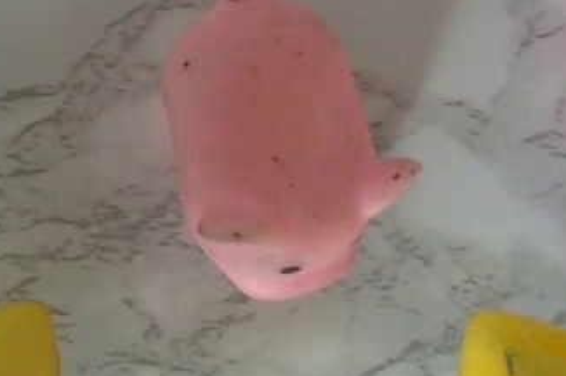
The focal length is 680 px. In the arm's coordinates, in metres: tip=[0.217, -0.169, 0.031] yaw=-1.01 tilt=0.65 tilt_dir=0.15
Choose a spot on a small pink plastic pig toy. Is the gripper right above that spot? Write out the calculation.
Small pink plastic pig toy: at (285, 182)
Going straight down, the gripper lands at: (225, 313)
Offset right in the image ≈ 0.002 m
Offset up in the image ≈ 0.022 m
Image right, in the arm's axes = (cos(yaw), sin(yaw)) = (cos(-1.01), sin(-1.01)) = (0.532, -0.847)
Image up, in the arm's axes = (-sin(yaw), cos(yaw)) = (0.847, 0.532)
Move = offset right × image right + offset up × image up = 0.002 × (0.532, -0.847) + 0.022 × (0.847, 0.532) = (0.020, 0.010) m
Target = tip + move = (0.217, -0.169) + (0.020, 0.010) = (0.237, -0.159) m
Length of the move = √(0.020² + 0.010²) = 0.022 m
Lined up (within 0.02 m)? 0.022 ≥ 0.02, so no
